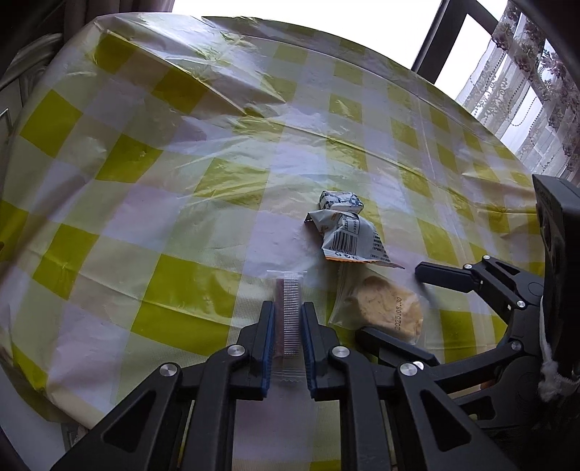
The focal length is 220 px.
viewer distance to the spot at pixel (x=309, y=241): 16.5 centimeters
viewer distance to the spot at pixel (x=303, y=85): 28.8 centimeters
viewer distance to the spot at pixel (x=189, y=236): 14.3 centimeters
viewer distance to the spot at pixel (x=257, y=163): 20.3 centimeters
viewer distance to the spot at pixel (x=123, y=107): 15.0 centimeters
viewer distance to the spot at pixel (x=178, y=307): 11.6 centimeters
